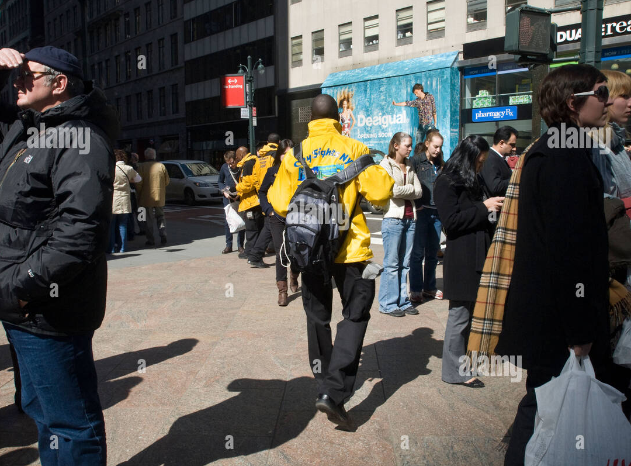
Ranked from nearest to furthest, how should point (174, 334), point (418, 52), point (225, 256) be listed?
point (174, 334), point (225, 256), point (418, 52)

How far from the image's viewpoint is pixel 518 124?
23.8 m

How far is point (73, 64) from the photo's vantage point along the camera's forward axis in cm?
257

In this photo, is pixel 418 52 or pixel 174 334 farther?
pixel 418 52

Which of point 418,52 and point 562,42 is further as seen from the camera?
point 418,52

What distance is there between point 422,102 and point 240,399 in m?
19.4

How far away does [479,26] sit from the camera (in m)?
25.1

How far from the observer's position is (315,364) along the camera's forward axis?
3906 mm

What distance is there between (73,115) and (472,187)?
2825 millimetres

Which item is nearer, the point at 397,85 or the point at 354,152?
the point at 354,152

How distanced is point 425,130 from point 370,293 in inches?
760

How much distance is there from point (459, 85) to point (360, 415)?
75.1 ft

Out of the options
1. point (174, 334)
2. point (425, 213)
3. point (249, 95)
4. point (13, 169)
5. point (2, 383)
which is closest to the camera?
point (13, 169)

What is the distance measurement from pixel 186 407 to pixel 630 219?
2820 mm

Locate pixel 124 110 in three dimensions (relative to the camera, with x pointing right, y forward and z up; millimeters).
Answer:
(-15982, 52061, 10196)

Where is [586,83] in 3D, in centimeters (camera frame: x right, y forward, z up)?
(109, 250, 60)

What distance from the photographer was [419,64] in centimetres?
2496

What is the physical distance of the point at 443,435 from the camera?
355 cm

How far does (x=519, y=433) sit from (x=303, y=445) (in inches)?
50.8

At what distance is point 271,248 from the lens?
10352mm

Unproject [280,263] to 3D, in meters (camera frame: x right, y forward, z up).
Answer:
(-0.39, 6.94, -0.35)

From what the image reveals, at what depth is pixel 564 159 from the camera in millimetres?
2368

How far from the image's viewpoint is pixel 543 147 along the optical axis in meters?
2.43
